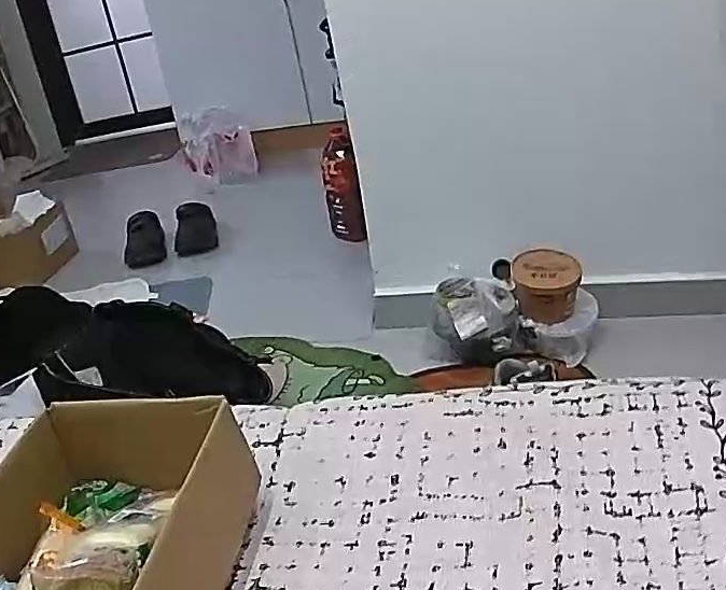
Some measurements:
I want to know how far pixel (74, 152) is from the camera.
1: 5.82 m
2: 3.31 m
2

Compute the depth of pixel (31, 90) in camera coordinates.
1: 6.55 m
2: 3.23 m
2

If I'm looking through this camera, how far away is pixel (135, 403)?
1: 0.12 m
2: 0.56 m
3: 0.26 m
2

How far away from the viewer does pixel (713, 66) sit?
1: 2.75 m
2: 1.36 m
2

